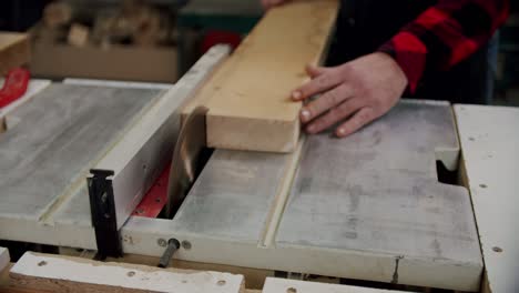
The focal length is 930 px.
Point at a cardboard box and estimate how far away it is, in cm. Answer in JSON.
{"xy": [104, 62], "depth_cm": 310.4}
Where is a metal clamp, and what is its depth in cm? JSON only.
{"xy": [104, 213], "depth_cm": 118.8}
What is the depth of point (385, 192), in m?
1.277
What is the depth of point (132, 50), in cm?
305.3
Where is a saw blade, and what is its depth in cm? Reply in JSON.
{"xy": [186, 159], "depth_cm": 132.2}
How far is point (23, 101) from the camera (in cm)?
157.3
